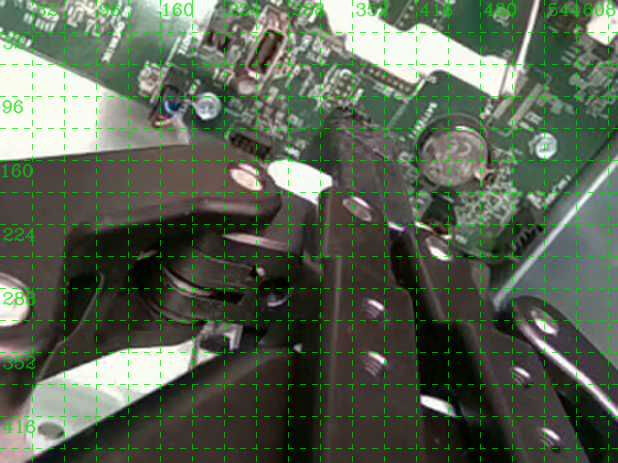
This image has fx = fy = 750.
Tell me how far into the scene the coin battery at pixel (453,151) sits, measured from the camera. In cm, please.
21.9 centimeters
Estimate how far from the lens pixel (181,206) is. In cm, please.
10.2 centimeters
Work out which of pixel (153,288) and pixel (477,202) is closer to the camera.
pixel (153,288)
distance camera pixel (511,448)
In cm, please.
8.6 centimeters
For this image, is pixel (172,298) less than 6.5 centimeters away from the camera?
no
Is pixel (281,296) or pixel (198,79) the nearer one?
pixel (281,296)
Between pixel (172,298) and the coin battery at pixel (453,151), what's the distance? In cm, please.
12.8 centimeters
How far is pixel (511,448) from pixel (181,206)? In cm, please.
5.2 centimeters
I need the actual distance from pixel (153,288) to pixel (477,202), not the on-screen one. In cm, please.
14.7 centimeters
